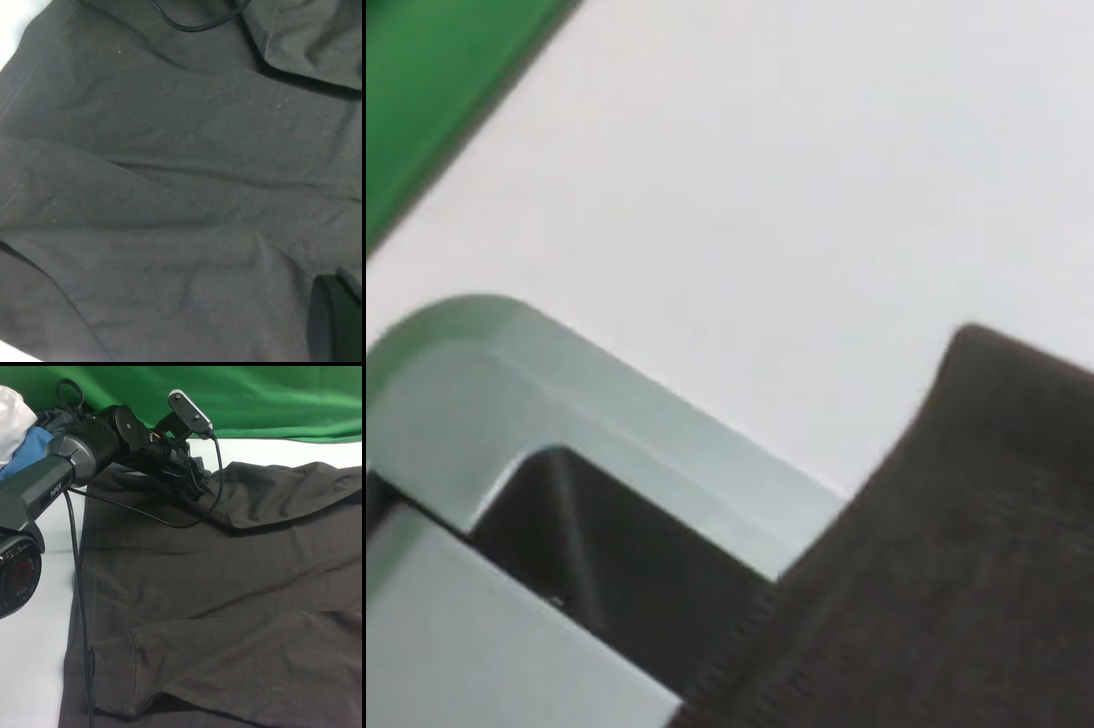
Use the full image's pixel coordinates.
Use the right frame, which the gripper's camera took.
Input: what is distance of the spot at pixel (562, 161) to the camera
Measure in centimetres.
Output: 16.0 centimetres, roughly.
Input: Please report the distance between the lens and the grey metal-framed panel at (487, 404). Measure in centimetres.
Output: The depth is 14.9 centimetres.
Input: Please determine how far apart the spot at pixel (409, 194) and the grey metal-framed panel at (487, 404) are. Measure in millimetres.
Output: About 26 millimetres, straight-line.
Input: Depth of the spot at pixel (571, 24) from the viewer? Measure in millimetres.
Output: About 166 millimetres from the camera.
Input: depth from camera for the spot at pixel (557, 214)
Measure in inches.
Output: The depth is 6.2 inches.
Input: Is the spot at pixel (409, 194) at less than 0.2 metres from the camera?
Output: Yep
